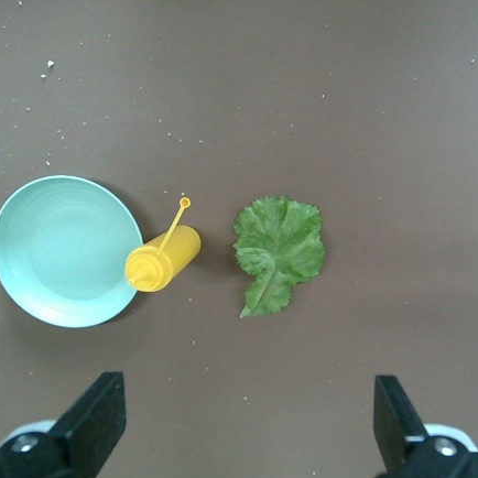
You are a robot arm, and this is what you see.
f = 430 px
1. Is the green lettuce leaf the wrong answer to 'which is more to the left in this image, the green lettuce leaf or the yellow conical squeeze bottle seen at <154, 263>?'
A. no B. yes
B.
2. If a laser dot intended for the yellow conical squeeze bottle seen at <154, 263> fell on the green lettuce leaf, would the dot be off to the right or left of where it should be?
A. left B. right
B.
